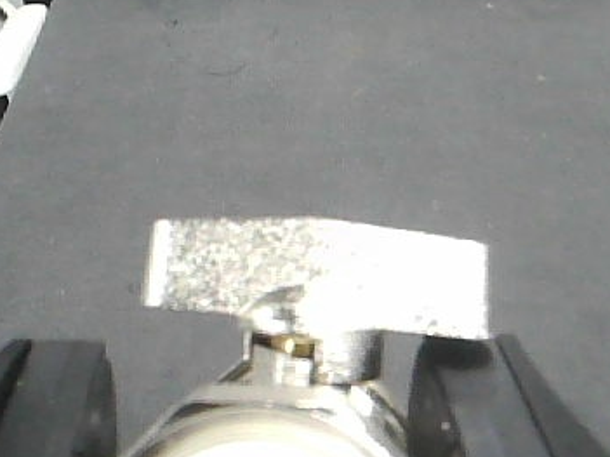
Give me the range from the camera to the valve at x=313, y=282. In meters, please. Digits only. 0.103
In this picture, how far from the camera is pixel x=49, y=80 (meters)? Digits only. 0.711
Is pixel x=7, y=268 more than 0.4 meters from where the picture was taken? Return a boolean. true
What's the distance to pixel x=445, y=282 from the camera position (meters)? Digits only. 0.101
